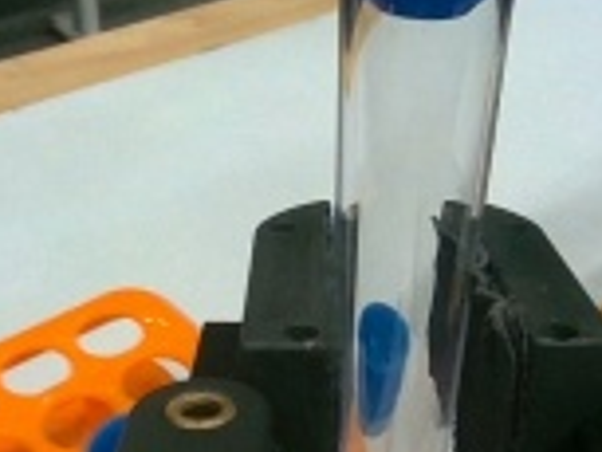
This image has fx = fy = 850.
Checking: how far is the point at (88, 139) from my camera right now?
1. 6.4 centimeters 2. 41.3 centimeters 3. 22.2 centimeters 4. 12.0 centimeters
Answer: 2.
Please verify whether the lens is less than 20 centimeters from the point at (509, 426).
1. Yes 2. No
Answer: 1.
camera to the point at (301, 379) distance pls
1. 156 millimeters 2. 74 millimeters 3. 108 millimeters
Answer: 2.
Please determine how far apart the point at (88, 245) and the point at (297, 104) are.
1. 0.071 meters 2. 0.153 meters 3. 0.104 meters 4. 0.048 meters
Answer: 2.
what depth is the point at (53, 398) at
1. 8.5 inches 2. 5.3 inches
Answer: 1.
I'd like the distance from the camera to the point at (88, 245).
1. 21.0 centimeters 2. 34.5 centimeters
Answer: 2.
